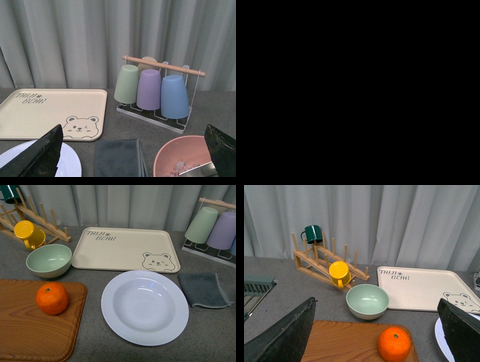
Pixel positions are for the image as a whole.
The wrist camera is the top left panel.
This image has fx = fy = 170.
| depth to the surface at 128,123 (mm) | 551 |
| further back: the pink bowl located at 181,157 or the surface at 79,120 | surface at 79,120 |
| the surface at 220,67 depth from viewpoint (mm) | 705 |
